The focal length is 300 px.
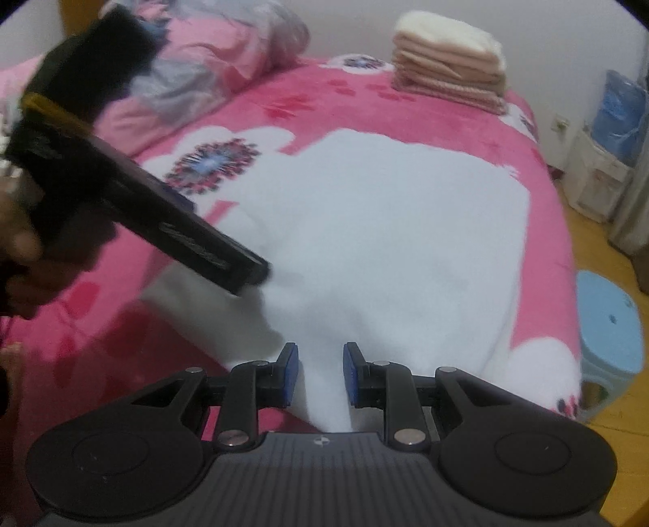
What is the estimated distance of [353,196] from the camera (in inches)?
9.33

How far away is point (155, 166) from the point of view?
35.7 cm

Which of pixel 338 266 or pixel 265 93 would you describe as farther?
pixel 265 93

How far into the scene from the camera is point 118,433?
0.05 m

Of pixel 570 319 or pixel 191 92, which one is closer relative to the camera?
pixel 570 319

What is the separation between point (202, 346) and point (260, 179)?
7.91 inches

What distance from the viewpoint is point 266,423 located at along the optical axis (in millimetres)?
150

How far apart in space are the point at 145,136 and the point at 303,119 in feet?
0.83

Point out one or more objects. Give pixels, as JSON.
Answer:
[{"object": "blue stool", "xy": [609, 324]}]

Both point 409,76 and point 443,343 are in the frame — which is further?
point 409,76

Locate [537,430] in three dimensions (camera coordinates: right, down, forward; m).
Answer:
(0.049, 0.035, 0.050)

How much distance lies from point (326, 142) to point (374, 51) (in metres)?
1.31

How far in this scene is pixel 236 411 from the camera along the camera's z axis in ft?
0.22

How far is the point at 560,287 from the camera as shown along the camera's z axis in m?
0.21

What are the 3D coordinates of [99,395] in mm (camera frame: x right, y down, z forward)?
(-169, 88, 170)

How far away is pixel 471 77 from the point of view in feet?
1.40

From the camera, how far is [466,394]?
7.4 centimetres

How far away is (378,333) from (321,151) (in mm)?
211
